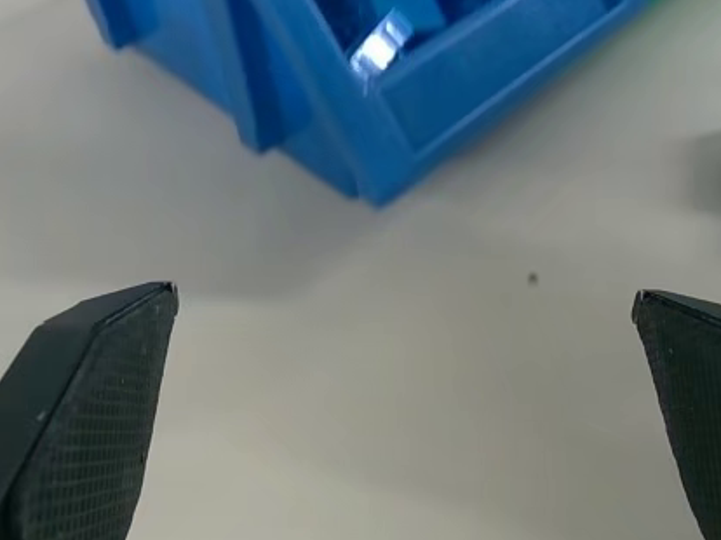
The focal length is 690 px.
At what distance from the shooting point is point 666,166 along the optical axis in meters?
0.21

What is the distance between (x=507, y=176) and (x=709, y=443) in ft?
0.47

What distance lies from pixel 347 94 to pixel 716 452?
0.12 meters

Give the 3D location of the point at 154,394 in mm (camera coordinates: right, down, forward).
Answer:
(-28, 17, 92)

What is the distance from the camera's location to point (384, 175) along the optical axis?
17.7cm

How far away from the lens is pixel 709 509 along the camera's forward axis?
0.269 ft

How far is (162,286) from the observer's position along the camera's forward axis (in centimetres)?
9.9

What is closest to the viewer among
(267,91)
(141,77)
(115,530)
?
(115,530)

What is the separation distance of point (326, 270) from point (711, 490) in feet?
0.43

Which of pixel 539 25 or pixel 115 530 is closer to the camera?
pixel 115 530

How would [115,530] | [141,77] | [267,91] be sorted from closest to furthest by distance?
[115,530] → [267,91] → [141,77]

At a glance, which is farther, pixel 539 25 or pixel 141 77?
pixel 141 77

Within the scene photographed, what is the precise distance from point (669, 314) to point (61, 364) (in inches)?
3.03

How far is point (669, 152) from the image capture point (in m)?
0.22

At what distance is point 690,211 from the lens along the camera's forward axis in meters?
0.20

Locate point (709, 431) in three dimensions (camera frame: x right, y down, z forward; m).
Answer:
(0.042, 0.019, 0.082)

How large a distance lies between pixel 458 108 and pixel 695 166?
0.08 meters

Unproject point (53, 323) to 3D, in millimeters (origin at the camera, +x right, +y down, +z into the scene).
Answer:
(-35, 6, 79)

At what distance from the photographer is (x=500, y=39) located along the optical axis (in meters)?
0.19

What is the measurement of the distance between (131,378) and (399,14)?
0.17 m

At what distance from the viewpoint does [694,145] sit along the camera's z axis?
0.22 meters

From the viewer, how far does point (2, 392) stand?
6.7 cm

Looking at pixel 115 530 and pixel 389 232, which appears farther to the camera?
pixel 389 232
